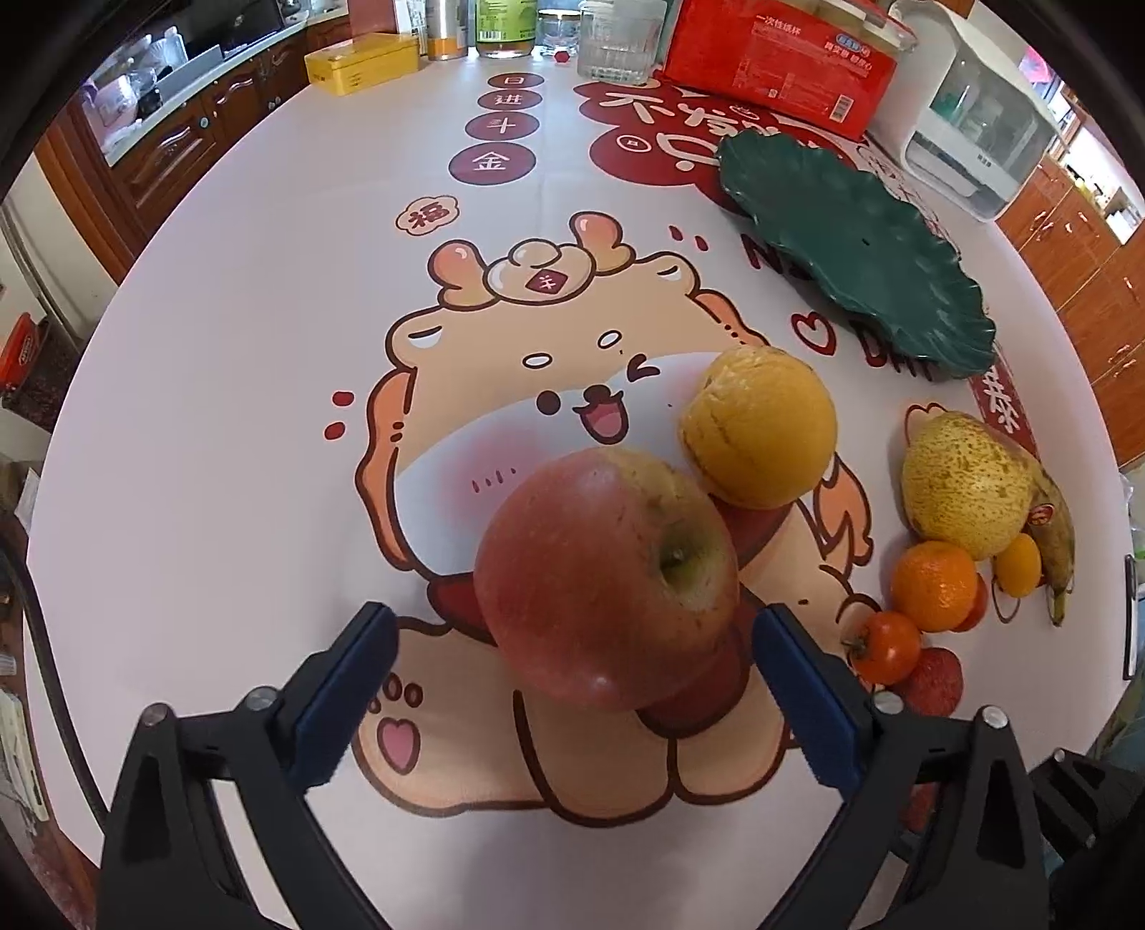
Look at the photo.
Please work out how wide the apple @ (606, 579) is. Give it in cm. 6.1 cm.
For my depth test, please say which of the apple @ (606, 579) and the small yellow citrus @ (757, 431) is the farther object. The small yellow citrus.
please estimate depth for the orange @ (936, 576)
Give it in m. 0.117 m.
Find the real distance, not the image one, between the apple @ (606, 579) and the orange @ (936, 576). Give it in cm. 13.2 cm.
